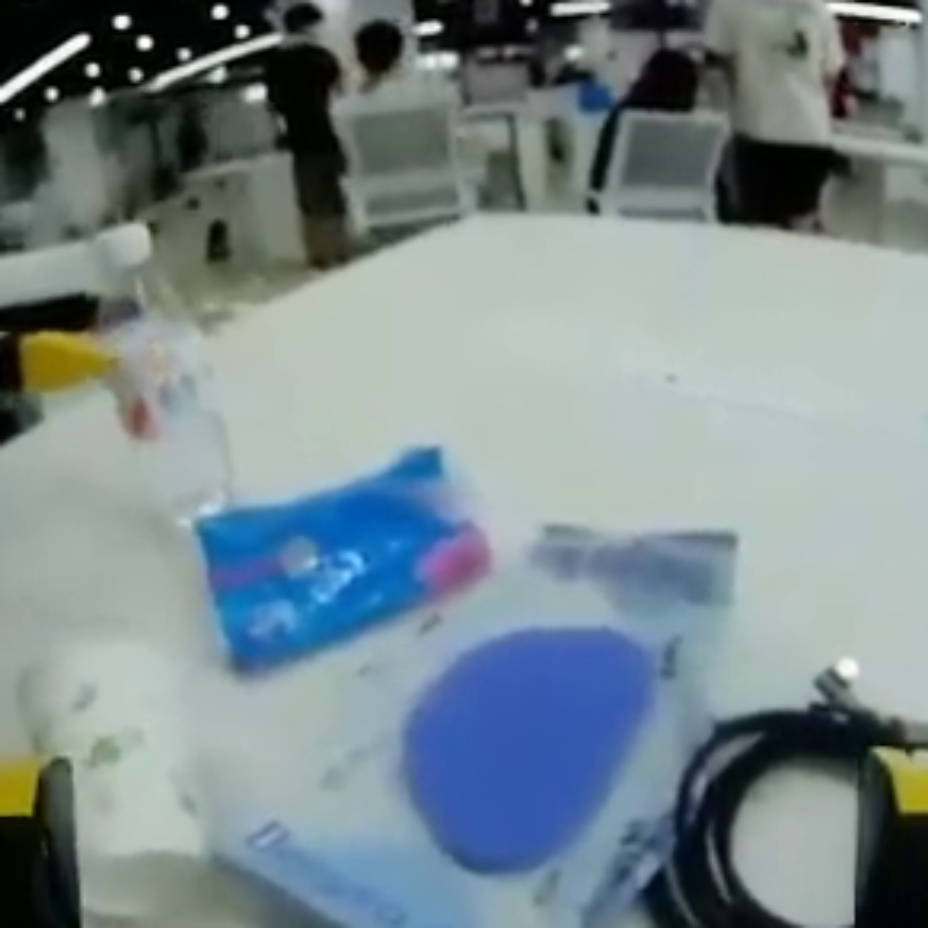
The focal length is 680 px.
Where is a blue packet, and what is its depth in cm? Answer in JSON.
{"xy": [307, 572], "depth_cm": 30.3}
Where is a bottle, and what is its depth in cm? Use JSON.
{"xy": [173, 422], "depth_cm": 34.5}
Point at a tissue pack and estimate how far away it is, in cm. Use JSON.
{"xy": [479, 817], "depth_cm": 19.3}
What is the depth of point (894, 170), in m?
2.047
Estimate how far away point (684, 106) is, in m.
2.047
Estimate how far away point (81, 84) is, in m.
4.136
